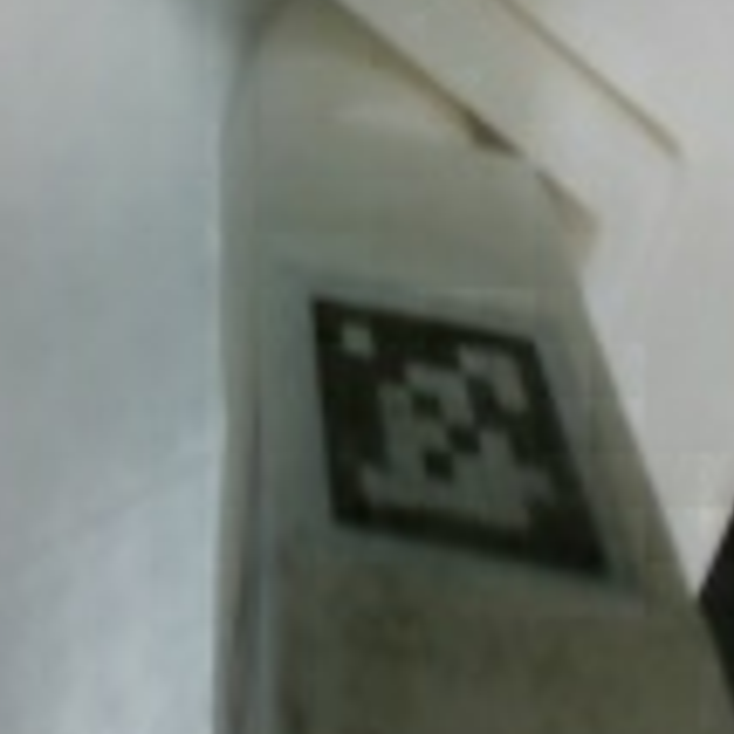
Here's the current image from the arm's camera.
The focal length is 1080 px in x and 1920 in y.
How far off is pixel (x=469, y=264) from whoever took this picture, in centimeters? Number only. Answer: 8.8
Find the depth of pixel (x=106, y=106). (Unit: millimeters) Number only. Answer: 135
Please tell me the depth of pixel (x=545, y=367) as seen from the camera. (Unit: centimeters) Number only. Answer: 8.2
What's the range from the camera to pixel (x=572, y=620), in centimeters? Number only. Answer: 7.0
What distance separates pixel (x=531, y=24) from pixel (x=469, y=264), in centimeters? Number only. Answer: 2.9
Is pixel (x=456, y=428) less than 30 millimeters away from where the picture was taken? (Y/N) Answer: N
